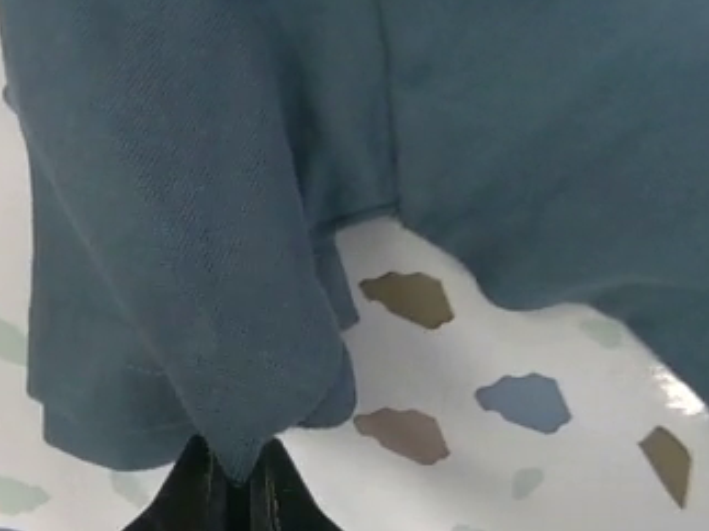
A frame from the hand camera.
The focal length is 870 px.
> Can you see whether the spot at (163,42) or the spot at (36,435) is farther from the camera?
the spot at (36,435)
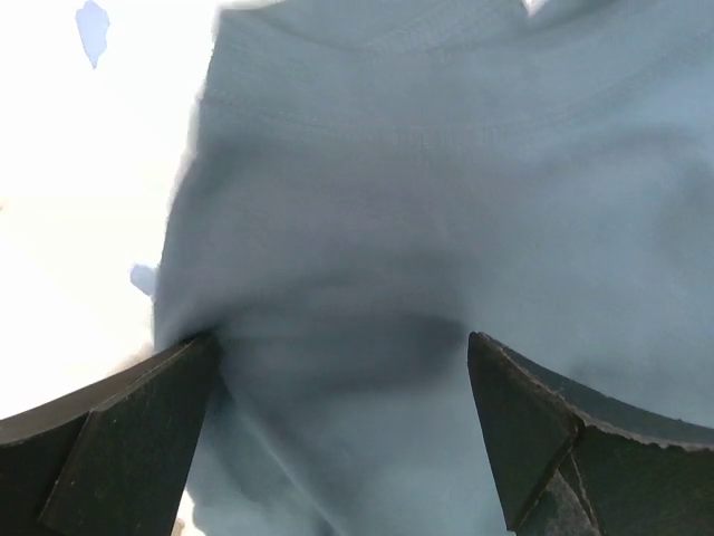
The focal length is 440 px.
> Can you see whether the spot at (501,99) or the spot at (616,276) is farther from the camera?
the spot at (616,276)
